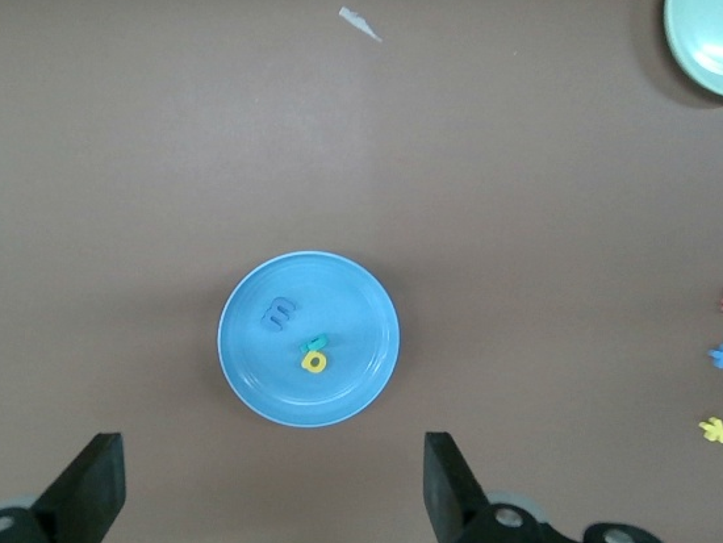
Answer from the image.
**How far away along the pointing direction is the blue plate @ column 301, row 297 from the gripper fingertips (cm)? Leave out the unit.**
40.4

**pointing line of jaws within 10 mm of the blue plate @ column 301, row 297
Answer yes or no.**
No

